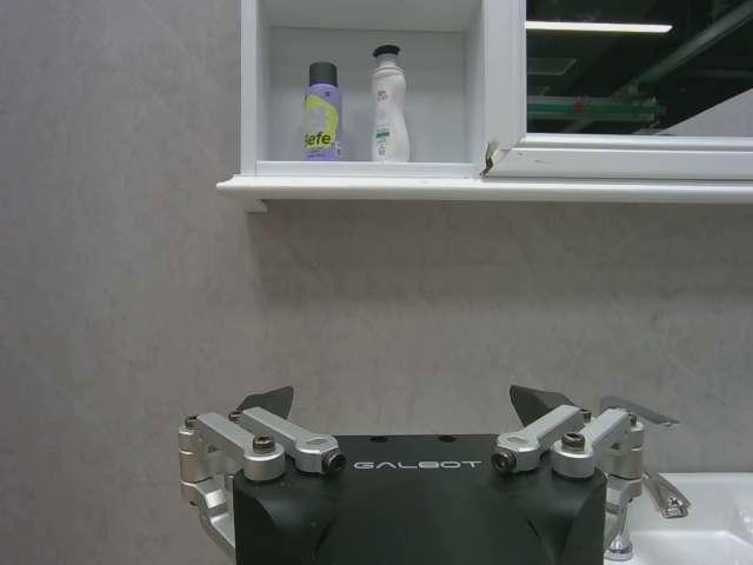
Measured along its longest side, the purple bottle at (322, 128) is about 0.117 metres.
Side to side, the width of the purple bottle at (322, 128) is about 0.042 metres.
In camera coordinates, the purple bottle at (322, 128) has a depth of 0.534 metres.
